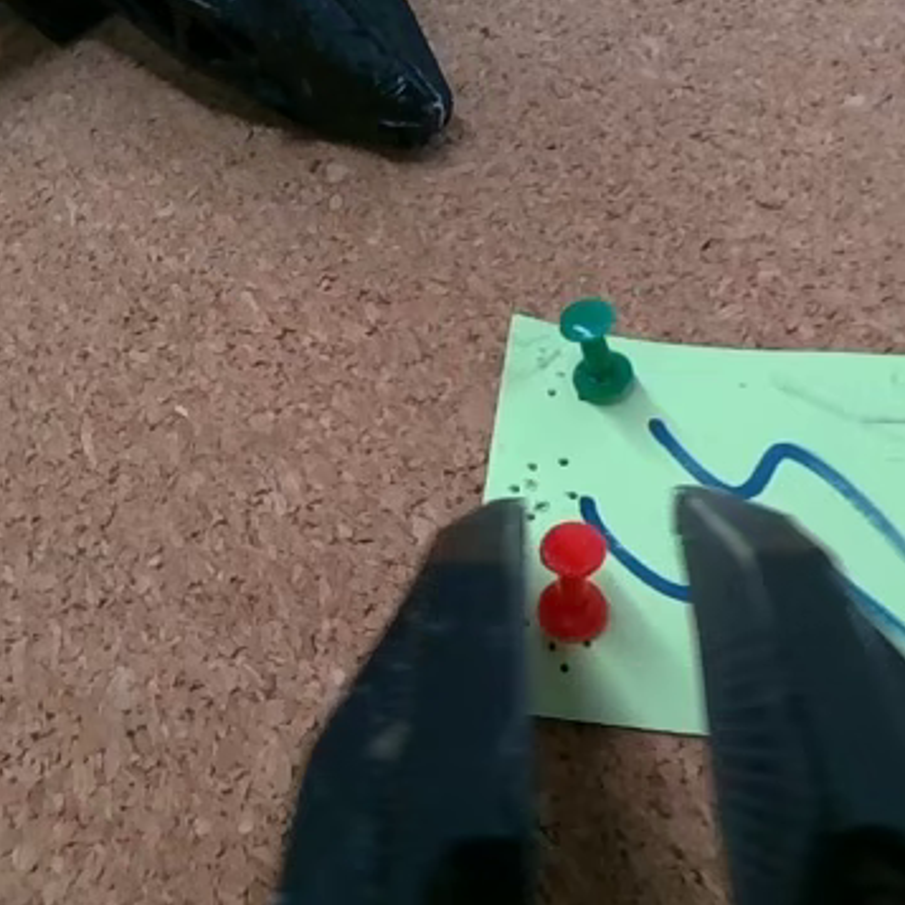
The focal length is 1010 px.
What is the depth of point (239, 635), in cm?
11.2
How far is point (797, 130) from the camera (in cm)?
15.9
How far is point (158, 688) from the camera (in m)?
0.109
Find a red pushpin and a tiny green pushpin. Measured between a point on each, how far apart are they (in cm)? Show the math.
Red pushpin: pixel (574, 612), depth ≈ 11.0 cm
Tiny green pushpin: pixel (602, 378), depth ≈ 12.8 cm
Gap in the image plane ≈ 2.7 cm
Depth gap = 12.8 − 11.0 = 1.8 cm
Distance = √(gap in the image plane² + depth gap²) = √(2.7² + 1.8²) = 3.2 cm
